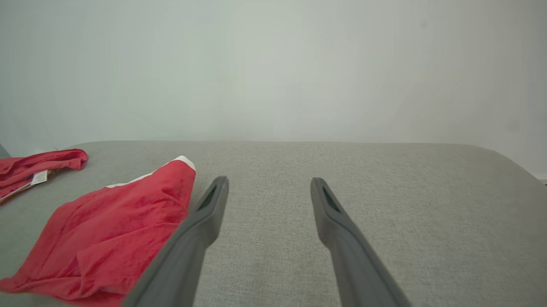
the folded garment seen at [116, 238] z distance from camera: 20 centimeters
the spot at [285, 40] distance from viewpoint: 55 centimeters
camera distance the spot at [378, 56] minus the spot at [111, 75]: -14 centimeters
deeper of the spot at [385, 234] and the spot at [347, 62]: the spot at [347, 62]
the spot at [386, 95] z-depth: 59 centimeters
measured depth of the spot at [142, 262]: 19 centimeters
